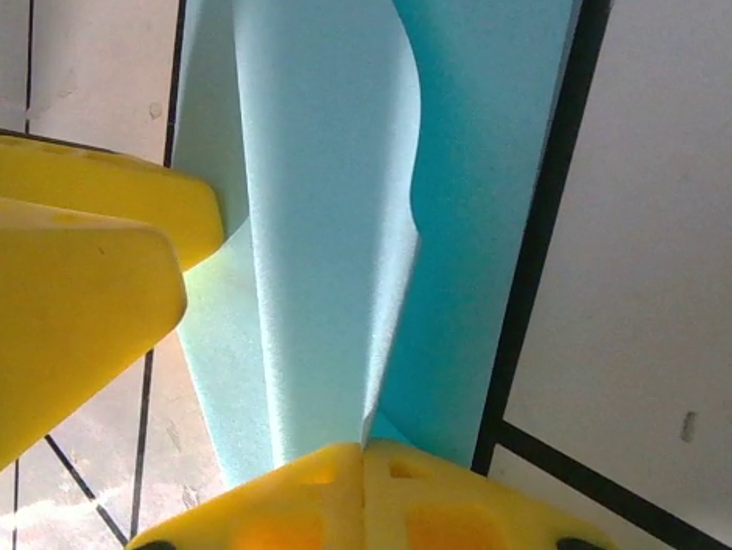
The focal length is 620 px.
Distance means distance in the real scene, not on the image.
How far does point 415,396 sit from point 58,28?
0.167 m

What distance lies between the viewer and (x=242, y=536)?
0.071 m

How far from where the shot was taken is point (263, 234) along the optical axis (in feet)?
0.377

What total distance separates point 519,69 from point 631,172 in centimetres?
2.1

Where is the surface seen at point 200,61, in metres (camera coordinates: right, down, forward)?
(-0.038, -0.048, 0.136)

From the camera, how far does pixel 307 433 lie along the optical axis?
111mm

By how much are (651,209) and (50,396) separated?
78 mm

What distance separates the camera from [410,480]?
7.8 cm

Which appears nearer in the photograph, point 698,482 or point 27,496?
point 698,482

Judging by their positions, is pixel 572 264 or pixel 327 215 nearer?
pixel 572 264

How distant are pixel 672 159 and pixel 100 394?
176 millimetres

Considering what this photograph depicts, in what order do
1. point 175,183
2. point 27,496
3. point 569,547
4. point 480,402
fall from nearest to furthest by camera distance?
point 569,547 < point 480,402 < point 175,183 < point 27,496

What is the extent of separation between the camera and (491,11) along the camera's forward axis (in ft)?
0.283

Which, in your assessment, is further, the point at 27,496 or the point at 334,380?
the point at 27,496

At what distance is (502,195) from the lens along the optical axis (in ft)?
0.290

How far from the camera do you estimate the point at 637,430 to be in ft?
0.260

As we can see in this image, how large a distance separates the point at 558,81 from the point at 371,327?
46 millimetres

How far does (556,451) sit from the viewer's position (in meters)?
0.087

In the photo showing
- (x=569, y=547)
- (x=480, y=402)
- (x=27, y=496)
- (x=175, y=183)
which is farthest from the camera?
(x=27, y=496)

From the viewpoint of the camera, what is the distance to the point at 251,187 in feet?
0.384

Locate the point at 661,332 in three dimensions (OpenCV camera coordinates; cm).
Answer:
(3.6, 0.7, 7.6)

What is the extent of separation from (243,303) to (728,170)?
3.77 inches

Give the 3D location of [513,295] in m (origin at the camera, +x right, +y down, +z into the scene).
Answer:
(0.021, 0.003, 0.089)
